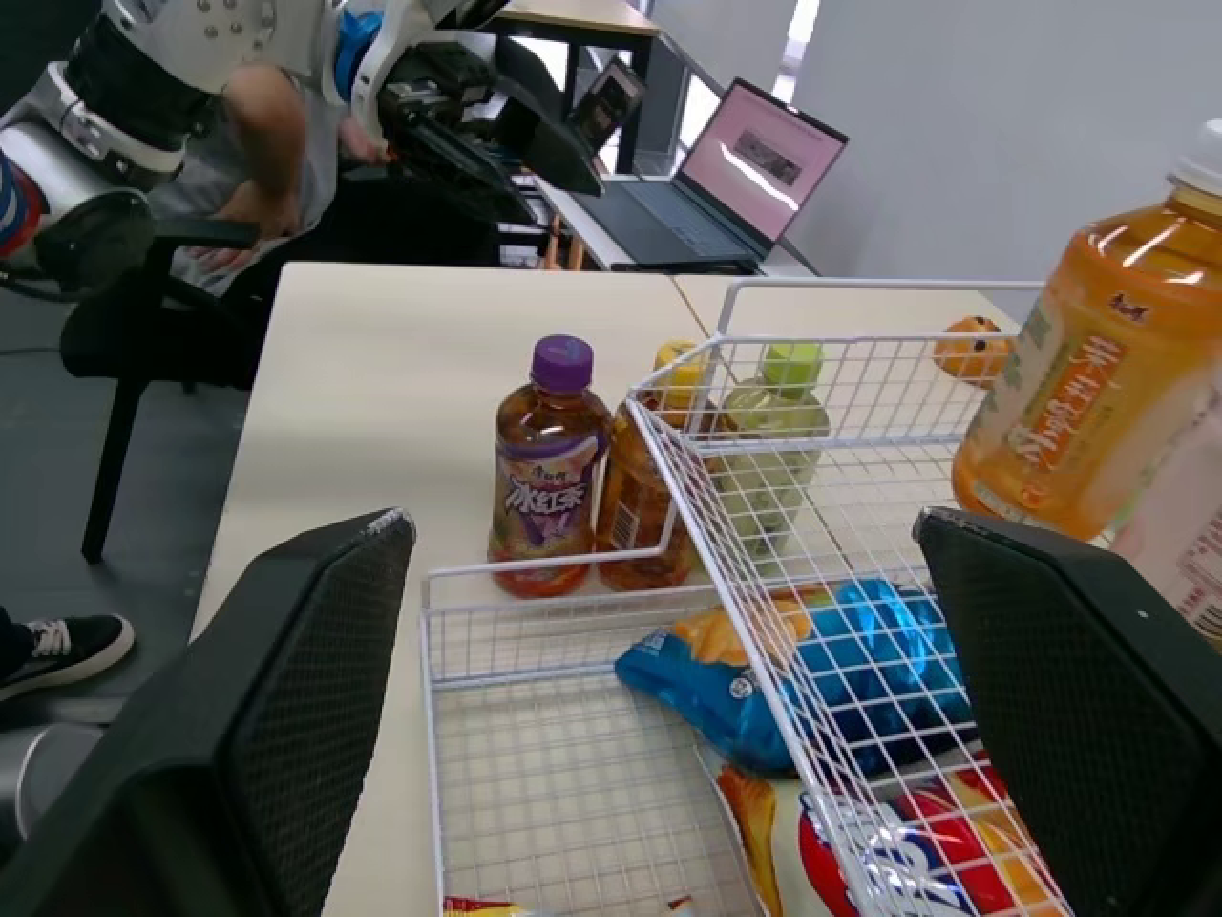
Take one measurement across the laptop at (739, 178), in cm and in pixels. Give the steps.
Real span ≈ 35.2 cm
Opposite edges: (630, 256), (819, 122)
Span in the image = √((819 − 630)² + (256 − 122)²) = 232 px
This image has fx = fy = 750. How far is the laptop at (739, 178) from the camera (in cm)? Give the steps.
Depth = focal length × real span ÷ span in the image = 750 × 35.2 ÷ 232 = 113.8 cm
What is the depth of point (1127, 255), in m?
0.227
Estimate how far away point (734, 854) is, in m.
0.317
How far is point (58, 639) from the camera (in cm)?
100.1
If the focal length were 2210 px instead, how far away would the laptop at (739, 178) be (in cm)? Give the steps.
Depth = focal length × real span ÷ span in the image = 2210 × 35.2 ÷ 232 = 335.3 cm
